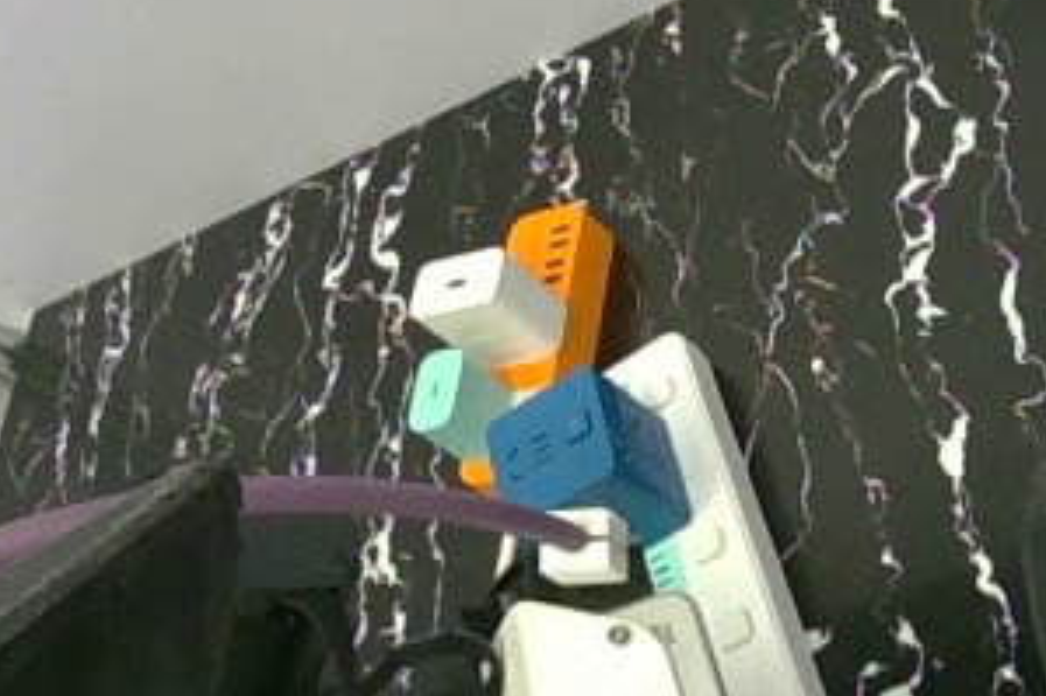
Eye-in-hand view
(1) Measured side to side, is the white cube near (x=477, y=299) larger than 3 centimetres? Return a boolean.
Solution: True
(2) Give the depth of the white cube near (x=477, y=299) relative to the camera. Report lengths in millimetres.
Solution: 652 millimetres.
